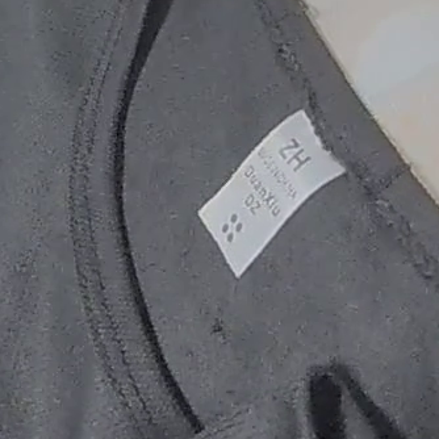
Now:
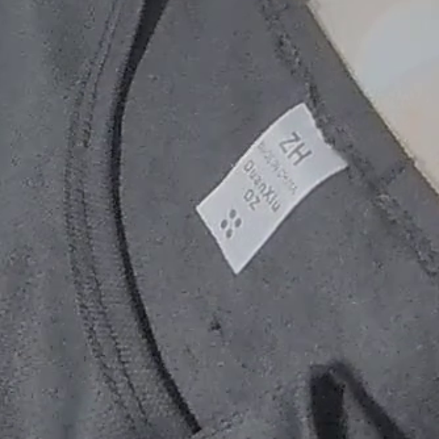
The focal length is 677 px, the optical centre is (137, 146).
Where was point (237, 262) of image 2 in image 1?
[238, 266]
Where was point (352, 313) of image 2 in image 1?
[350, 315]
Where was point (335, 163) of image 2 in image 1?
[333, 169]
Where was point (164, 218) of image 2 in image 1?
[167, 223]
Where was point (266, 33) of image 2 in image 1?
[265, 41]
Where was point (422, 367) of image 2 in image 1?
[418, 368]
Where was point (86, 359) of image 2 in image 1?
[90, 361]
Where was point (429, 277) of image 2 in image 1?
[424, 281]
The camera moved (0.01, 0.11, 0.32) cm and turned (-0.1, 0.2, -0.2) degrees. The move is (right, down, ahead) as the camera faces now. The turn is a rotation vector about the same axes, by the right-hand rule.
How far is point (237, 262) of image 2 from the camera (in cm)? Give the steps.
Same point in image 1: (238, 266)
Lens distortion: small
Corrected for the turn = (238, 266) rotated by (0.1, -0.2, 0.2) degrees = (235, 265)
Disparity in y = 265 - 262 = 3 px, too small to triangulate
Depth: about 13.0 cm
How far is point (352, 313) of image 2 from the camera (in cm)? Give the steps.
Same point in image 1: (350, 315)
Lens distortion: too large to triangulate
Depth: about 11.2 cm
